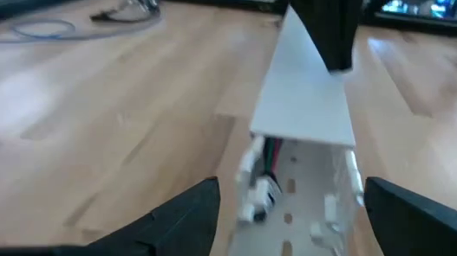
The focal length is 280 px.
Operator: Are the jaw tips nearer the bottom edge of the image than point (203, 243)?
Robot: No.
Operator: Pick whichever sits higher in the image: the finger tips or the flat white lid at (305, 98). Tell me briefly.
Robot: The flat white lid at (305, 98) is higher in the image.
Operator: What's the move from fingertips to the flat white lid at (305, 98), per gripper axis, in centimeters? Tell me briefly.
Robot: Shift 0.8 centimetres to the right, 2.6 centimetres up and 5.8 centimetres forward.
